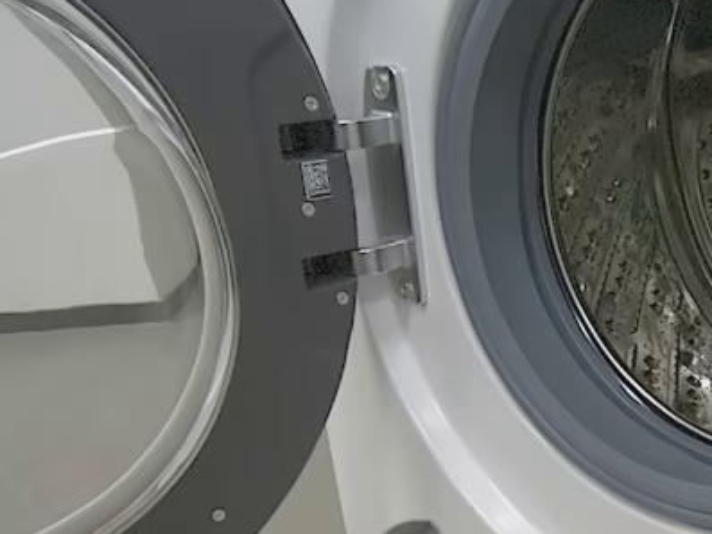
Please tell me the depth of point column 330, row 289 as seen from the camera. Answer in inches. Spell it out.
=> twenty-three inches
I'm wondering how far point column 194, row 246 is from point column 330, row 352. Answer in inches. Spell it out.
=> four inches
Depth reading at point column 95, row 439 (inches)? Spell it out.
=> twenty-one inches
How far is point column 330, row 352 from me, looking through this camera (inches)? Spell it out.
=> twenty-three inches
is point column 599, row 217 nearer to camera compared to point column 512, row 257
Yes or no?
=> no
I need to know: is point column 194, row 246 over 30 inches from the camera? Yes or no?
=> no
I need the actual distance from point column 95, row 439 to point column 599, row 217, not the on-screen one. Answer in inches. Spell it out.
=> eighteen inches
